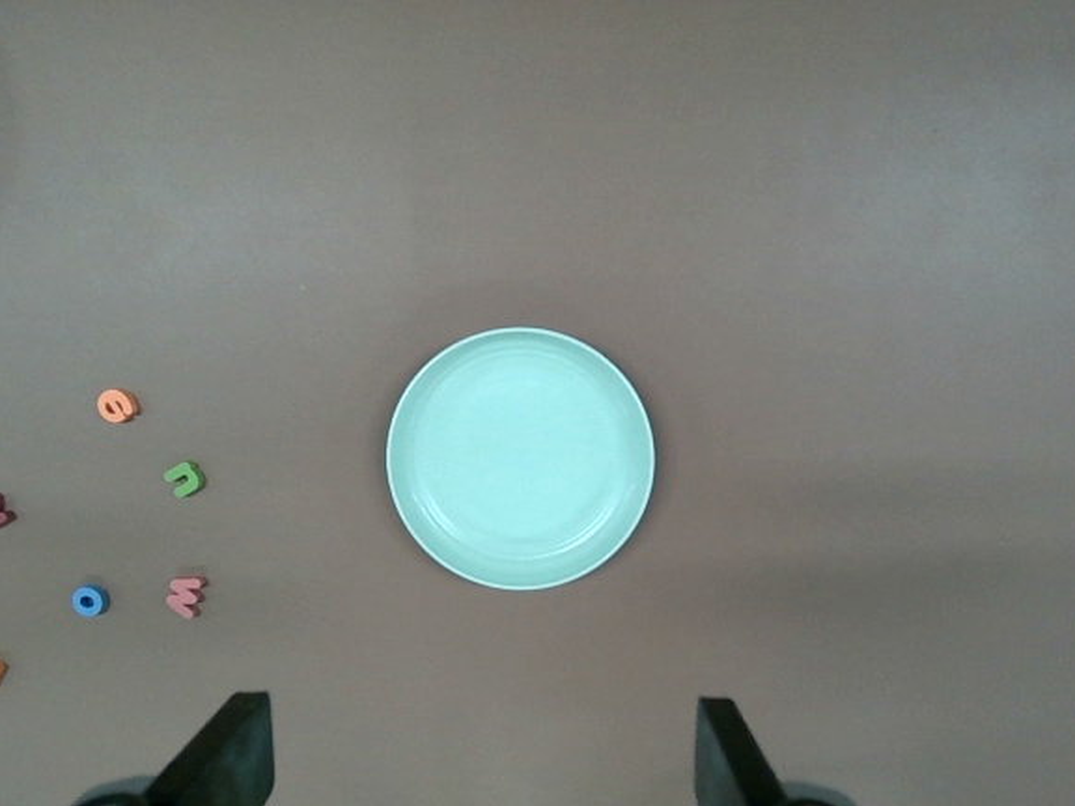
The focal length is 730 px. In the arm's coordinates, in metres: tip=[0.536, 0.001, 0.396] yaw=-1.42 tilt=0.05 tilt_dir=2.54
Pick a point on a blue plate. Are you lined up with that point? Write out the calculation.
Blue plate: at (519, 433)
Going straight down, the gripper lands at: (537, 450)
Offset right in the picture: about -0.013 m
Offset up in the picture: about 0.013 m
Picture right, in the arm's axes = (cos(yaw), sin(yaw)) = (cos(-1.42), sin(-1.42)) = (0.150, -0.989)
Picture up, in the arm's axes = (-sin(yaw), cos(yaw)) = (0.989, 0.150)
Move = offset right * picture right + offset up * picture up = -0.013 * (0.150, -0.989) + 0.013 * (0.989, 0.150) = (0.011, 0.015) m
Goal = tip + move = (0.536, 0.001) + (0.011, 0.015) = (0.547, 0.016) m
Distance to move = sqrt(0.011^2 + 0.015^2) = 0.019 m
Lined up (within 0.02 m)? 0.019 < 0.02, so yes
